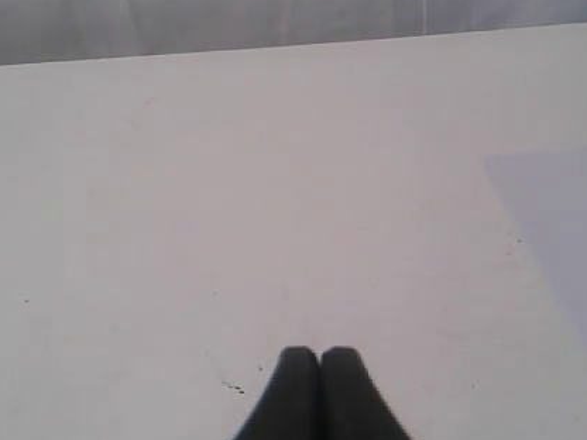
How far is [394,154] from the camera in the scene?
50.4cm

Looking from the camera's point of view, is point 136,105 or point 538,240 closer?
point 538,240

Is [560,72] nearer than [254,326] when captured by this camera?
No

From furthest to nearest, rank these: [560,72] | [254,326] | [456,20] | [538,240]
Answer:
[456,20], [560,72], [538,240], [254,326]

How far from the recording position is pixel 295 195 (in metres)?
0.467

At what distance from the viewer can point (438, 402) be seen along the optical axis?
1.033ft

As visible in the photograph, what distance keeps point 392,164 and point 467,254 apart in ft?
0.372

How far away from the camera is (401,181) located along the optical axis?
472 millimetres

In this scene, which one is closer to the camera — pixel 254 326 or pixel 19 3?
pixel 254 326

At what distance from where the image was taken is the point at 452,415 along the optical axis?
0.308 metres

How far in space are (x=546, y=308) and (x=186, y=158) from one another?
0.282 m

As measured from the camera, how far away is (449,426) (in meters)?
0.303

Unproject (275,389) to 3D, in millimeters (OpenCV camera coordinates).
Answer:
(-3, 24, 100)

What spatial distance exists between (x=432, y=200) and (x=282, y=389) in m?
0.364

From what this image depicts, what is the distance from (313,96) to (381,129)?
0.290 ft

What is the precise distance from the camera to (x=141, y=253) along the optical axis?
1.400 ft

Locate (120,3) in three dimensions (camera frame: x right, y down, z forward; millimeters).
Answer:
(-183, -230, 744)

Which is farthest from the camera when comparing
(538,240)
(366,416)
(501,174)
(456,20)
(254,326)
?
(456,20)

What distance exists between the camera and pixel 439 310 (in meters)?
0.364

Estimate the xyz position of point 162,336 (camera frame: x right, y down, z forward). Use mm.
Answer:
(-68, 61, 365)

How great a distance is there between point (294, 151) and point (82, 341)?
22.1cm

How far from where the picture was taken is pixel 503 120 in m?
0.532

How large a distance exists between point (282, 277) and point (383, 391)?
0.100 m
